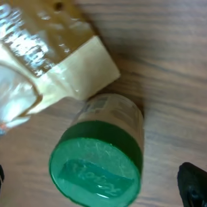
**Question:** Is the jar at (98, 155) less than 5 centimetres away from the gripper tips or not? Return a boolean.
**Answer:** True

